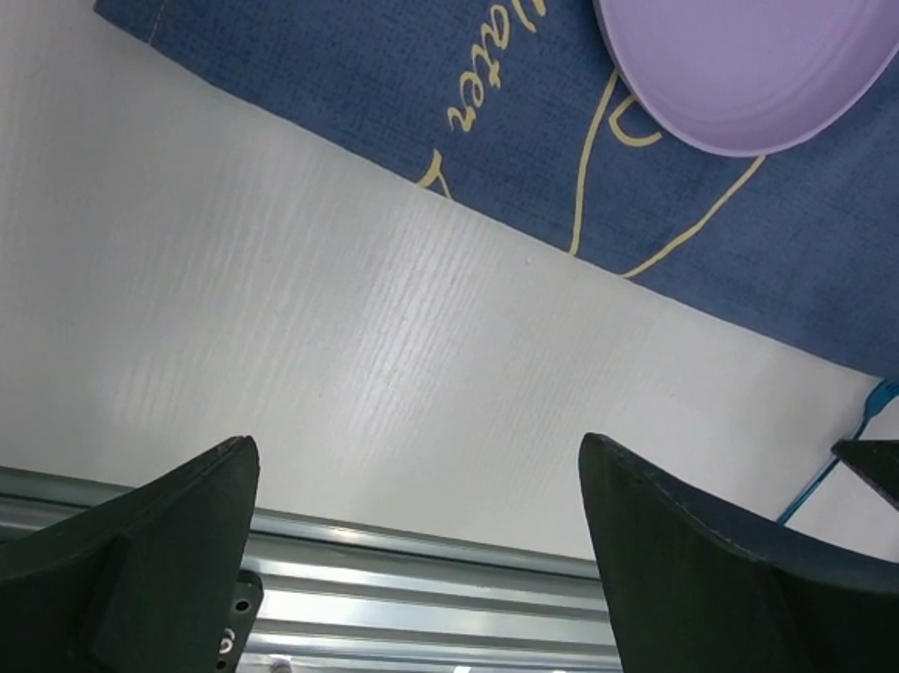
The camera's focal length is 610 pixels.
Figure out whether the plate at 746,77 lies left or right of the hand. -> Hmm, right.
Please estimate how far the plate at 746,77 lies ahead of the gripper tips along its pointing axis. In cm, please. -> Around 23.0 cm to go.
